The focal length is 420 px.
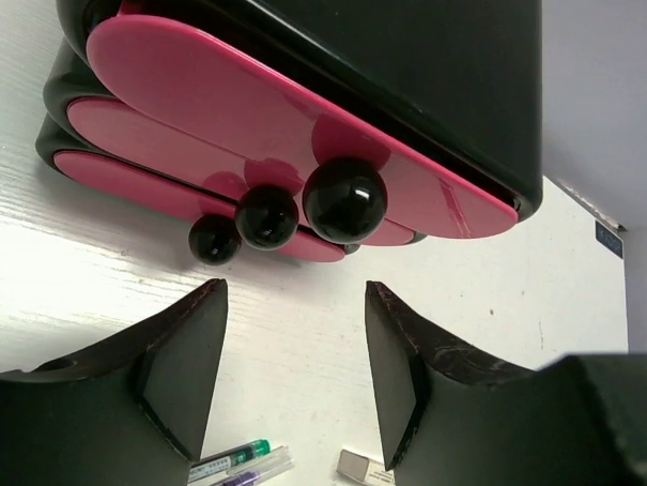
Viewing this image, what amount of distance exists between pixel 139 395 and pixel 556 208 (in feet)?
2.11

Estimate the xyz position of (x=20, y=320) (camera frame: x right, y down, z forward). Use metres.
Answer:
(-0.157, 0.040, 0.210)

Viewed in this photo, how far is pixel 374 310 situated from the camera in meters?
0.12

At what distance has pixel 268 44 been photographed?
0.11m

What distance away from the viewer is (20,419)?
48 millimetres

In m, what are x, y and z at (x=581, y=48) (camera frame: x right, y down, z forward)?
(0.250, -0.188, 0.411)

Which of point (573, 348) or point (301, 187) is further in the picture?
point (573, 348)

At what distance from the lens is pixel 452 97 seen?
0.478ft

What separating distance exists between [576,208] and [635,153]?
10.9 cm

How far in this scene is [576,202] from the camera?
0.64 m

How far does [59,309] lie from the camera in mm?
221

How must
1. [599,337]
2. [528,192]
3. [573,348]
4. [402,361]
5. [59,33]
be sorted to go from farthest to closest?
[599,337], [573,348], [59,33], [528,192], [402,361]

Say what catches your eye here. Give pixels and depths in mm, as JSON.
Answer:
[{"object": "round black knob", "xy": [344, 199], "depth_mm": 138}]

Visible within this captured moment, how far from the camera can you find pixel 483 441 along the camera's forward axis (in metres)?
0.05

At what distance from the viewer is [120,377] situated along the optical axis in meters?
0.07

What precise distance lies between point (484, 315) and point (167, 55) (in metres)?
0.43

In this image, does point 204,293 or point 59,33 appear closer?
point 204,293

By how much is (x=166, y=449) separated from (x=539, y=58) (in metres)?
0.21
